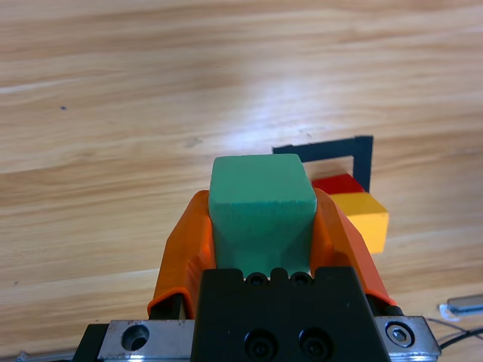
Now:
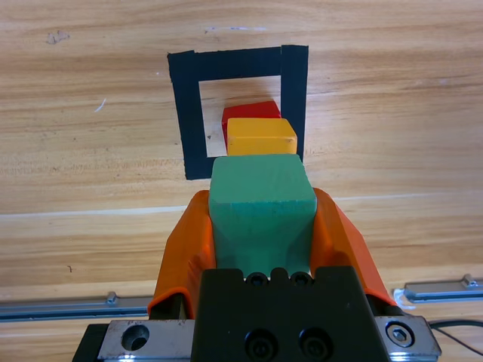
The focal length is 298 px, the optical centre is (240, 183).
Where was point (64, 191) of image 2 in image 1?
hidden
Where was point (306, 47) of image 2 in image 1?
[369, 137]
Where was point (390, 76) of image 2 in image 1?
[429, 151]
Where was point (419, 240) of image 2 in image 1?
[456, 264]
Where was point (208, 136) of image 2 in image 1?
hidden
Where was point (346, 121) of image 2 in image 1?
[398, 183]
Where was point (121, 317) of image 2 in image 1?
hidden
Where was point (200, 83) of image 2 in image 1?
hidden
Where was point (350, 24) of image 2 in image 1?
[400, 120]
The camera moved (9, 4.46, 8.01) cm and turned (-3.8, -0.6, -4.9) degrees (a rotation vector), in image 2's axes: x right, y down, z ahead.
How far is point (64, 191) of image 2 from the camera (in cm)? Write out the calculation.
Match in image 1: hidden, so can't triangulate
Depth by eye ≈ 26.8 cm
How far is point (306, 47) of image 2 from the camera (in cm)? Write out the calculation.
Match in image 1: (369, 137)
Lens distortion: small
With the camera's turn undone = (369, 137) rotated by (3.8, 0.6, 4.9) degrees = (379, 128)
Parallax in y = 128 - 47 = 81 px
Pixels from centre = 128 - 183 = -55 px
Depth = (focal length × move down - pixels from centre × move ahead) / parallax = (298 × 4.46 - (-55) × 8.01) / 81 = (1329.08 - (-440.55)) / 81 = 1769.63 / 81 = 21.8 cm
